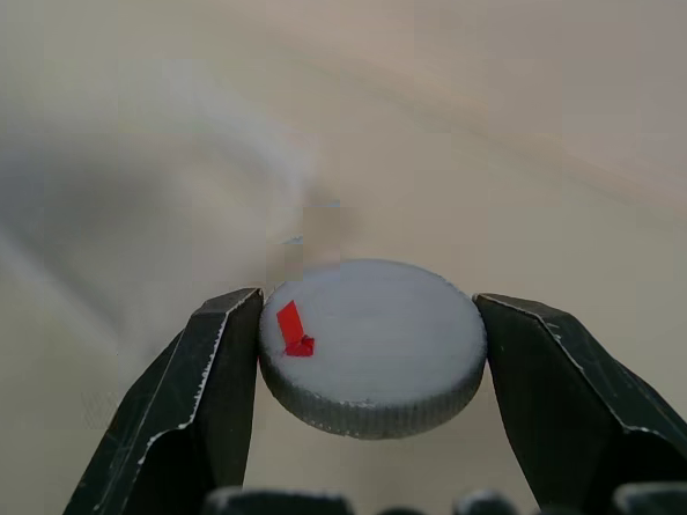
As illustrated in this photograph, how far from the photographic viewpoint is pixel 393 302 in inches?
3.75

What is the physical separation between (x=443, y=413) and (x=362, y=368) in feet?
0.05

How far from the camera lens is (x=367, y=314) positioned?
9.2cm

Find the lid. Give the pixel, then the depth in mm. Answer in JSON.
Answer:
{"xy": [371, 343], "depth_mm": 85}

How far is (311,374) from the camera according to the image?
79 mm

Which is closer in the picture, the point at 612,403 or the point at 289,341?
the point at 612,403

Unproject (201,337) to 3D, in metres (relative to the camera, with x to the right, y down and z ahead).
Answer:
(-0.022, 0.013, 0.071)

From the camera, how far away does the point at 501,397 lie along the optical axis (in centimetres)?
8.8

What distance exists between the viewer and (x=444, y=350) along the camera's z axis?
84 mm

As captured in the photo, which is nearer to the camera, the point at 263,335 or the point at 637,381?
the point at 637,381

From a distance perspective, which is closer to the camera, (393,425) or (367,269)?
(393,425)

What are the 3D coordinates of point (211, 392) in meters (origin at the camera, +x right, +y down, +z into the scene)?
(-0.019, 0.019, 0.063)

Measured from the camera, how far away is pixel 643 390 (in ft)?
0.21

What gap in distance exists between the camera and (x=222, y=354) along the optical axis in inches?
2.77

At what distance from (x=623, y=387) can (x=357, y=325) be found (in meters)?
0.04

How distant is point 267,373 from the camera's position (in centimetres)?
8.4
